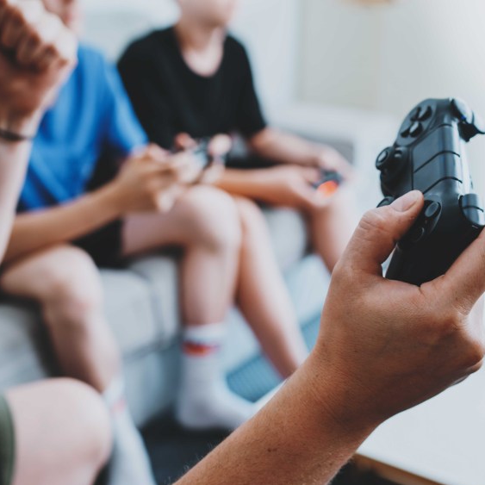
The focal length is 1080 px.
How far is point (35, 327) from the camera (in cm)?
145.3
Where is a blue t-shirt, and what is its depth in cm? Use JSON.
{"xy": [59, 133], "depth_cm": 160.8}
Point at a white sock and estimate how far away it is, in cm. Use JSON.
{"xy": [126, 460], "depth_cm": 148.6}
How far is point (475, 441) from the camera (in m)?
1.215
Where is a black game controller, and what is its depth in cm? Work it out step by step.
Position in the image: (438, 185)
Edges: (425, 282), (438, 99)
Apparent span = sqrt((438 - 425)^2 + (282 - 99)^2) = 183 px
Actual span ≈ 13.9 cm
Depth = focal length * actual span / apparent span = 1080 * 13.9 / 183 = 82.0 cm
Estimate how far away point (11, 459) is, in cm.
105.4
